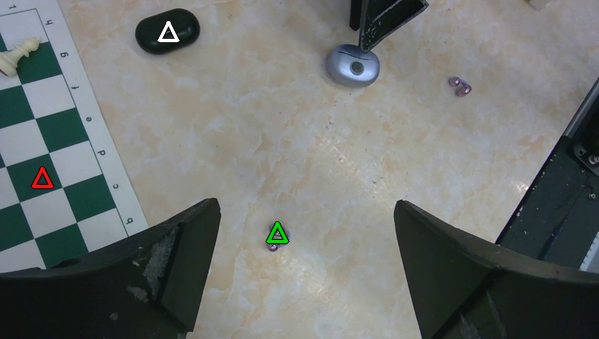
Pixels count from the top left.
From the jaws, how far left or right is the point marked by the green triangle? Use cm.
left by 2.9
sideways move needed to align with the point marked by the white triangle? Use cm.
left by 14.4
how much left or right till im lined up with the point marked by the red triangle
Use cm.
left by 25.5
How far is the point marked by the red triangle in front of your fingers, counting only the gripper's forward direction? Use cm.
10.2
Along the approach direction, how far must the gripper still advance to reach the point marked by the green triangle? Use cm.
7.9
